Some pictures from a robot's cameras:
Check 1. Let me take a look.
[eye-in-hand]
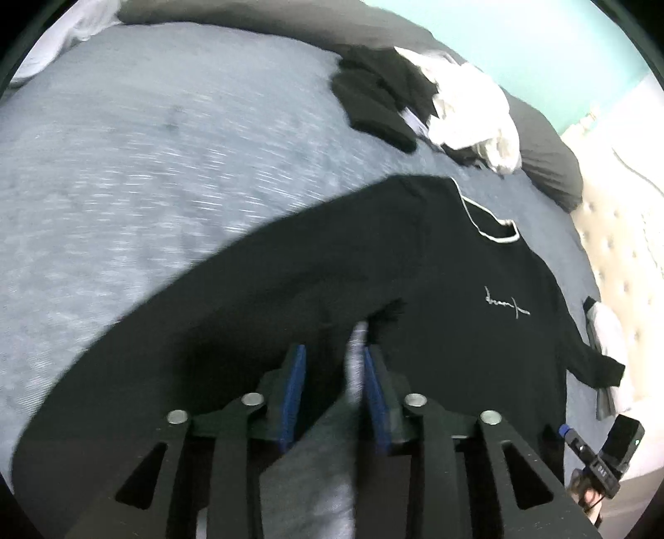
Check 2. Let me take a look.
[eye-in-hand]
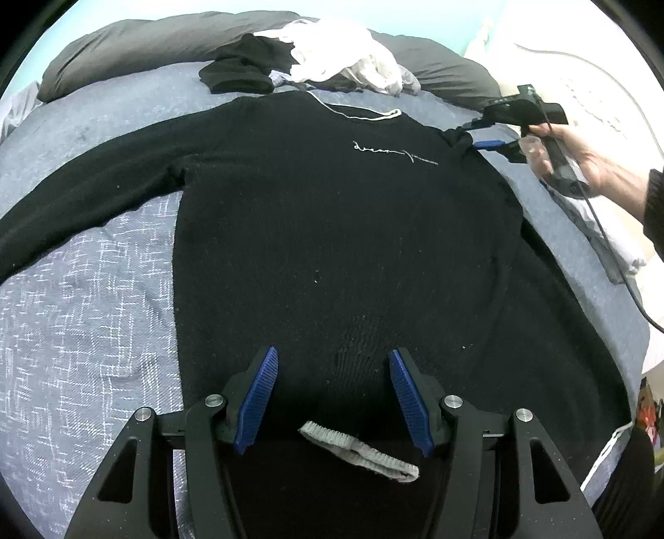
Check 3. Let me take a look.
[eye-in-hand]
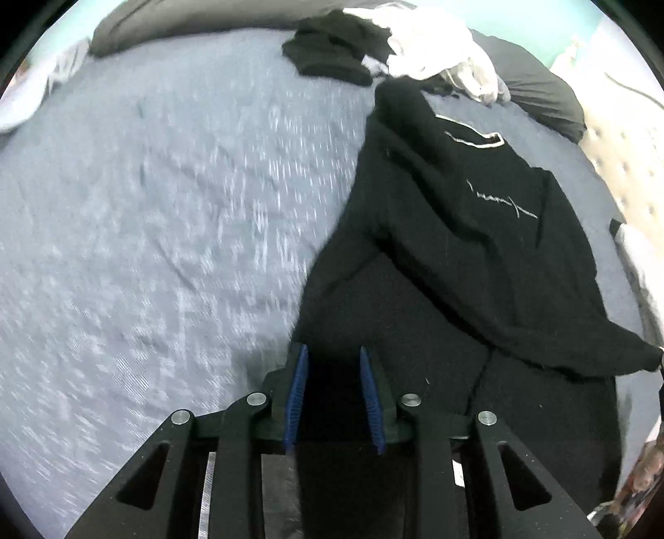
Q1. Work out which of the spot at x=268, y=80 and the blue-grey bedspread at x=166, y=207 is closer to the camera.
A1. Pretty sure it's the blue-grey bedspread at x=166, y=207.

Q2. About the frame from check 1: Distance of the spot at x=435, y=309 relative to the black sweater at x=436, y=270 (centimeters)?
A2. approx 3.8 centimeters

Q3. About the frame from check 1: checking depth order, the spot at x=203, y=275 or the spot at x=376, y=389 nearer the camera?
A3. The spot at x=376, y=389 is closer to the camera.

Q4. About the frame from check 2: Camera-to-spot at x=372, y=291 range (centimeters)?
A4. Its depth is about 15.7 centimeters.

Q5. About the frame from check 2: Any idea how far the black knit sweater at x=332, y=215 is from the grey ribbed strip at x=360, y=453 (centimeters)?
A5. I'd say 15.7 centimeters.

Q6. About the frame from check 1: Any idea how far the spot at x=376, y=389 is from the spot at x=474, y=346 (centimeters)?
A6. It's about 17.5 centimeters.

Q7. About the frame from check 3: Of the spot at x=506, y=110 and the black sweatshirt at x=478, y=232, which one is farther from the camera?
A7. Probably the spot at x=506, y=110.

